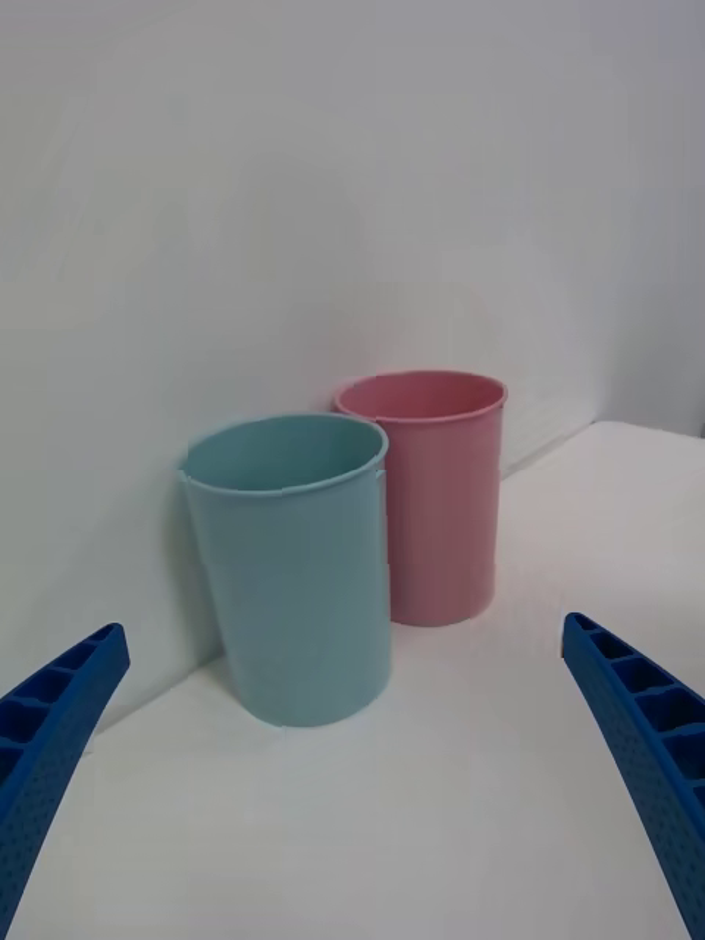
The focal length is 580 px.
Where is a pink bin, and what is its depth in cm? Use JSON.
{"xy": [444, 445], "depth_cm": 49.6}
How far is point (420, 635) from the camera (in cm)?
57.1
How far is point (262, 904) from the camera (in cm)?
35.9
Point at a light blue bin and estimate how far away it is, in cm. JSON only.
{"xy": [293, 539], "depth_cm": 40.1}
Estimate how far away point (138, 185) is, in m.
0.407
